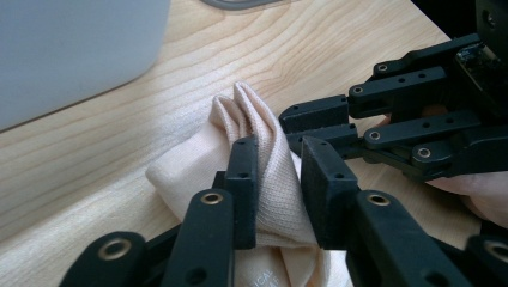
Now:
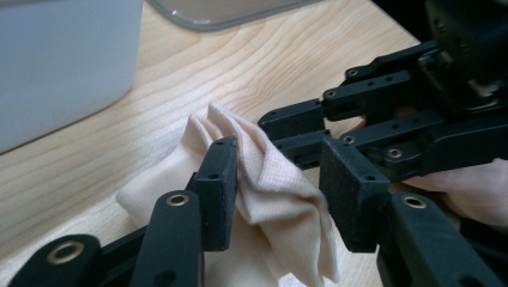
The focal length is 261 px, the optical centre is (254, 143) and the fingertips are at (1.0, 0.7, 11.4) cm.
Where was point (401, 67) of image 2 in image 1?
[436, 63]
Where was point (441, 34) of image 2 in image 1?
[491, 27]
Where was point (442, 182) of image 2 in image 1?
[468, 185]
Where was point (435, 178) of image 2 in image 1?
[461, 181]
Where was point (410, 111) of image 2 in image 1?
[441, 110]
